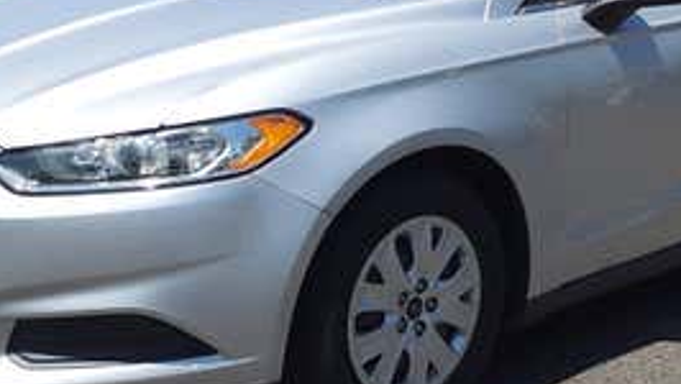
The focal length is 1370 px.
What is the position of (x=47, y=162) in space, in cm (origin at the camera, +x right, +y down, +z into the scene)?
(-66, -7, 313)

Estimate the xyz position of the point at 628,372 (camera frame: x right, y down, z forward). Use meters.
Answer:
(0.87, 0.55, 4.15)

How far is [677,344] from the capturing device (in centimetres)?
439

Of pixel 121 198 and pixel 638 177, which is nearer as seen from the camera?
pixel 121 198

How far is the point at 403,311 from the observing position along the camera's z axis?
356cm

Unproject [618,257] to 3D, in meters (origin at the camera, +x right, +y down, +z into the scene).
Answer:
(0.85, 0.20, 4.16)

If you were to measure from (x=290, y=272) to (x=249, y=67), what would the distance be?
502mm

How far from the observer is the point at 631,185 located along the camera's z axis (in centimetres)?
409

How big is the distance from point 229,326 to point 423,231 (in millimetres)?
604

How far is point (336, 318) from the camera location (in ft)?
11.1

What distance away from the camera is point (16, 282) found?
10.3ft

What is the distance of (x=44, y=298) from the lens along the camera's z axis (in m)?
3.14

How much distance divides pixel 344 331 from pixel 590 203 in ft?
3.15

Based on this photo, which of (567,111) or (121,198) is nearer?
(121,198)

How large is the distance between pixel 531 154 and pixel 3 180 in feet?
4.65

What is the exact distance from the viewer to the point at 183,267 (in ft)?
10.3

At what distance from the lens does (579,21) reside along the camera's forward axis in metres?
3.89

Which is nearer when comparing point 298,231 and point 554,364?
point 298,231

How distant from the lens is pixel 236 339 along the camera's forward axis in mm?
3244

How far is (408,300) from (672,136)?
1123 mm

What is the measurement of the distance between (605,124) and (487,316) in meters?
0.66
